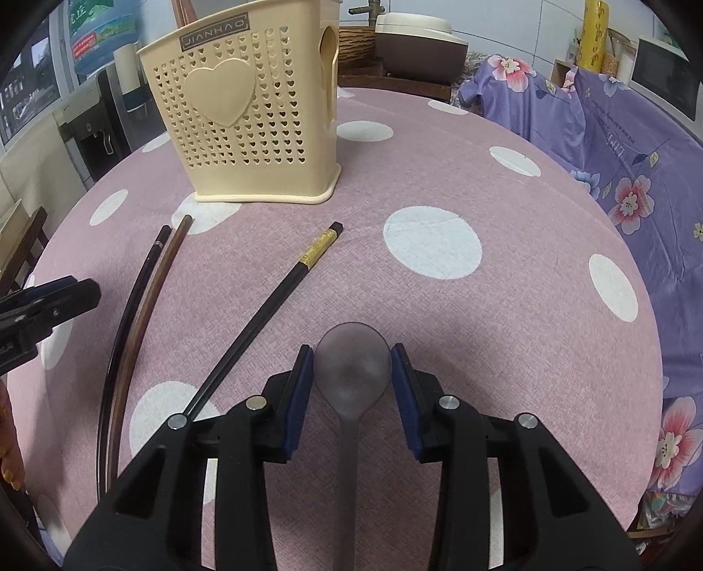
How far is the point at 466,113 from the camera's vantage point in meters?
0.355

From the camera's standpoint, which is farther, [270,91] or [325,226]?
[325,226]

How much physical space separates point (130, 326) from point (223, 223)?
0.353ft

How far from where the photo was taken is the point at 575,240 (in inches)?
7.20

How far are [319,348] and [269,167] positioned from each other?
139mm

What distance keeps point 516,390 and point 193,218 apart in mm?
265

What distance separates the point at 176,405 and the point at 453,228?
0.696 feet

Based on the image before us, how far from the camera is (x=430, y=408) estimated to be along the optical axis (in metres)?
0.075

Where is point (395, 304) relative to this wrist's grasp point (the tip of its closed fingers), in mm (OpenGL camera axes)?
(23, 25, -20)

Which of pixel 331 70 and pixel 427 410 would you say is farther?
pixel 331 70

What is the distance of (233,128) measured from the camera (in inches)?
6.04

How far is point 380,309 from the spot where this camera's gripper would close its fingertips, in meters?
0.032

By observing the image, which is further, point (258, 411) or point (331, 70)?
point (331, 70)

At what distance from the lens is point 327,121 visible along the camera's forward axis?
0.540ft

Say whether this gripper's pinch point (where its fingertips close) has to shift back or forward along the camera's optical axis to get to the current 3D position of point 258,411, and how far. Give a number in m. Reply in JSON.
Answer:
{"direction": "back", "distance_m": 0.059}

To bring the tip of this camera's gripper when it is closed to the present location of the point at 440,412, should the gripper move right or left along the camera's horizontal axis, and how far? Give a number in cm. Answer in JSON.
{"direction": "right", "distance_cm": 2.5}

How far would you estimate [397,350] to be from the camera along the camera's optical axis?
0.366ft

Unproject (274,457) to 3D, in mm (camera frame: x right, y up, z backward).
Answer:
(-21, -48, -62)

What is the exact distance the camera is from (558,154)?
0.522 metres

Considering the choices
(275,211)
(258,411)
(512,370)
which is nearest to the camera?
(258,411)

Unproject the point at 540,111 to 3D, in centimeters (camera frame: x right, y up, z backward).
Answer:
(47.1, 43.0, -44.4)

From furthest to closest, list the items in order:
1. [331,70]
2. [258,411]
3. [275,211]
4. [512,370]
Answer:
1. [275,211]
2. [331,70]
3. [512,370]
4. [258,411]

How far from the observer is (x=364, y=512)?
0.282 feet

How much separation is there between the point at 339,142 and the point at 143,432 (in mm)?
311

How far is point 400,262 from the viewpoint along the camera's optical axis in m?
0.167

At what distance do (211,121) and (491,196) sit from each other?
0.781 feet

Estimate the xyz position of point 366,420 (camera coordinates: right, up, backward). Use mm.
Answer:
(7, -62, -113)
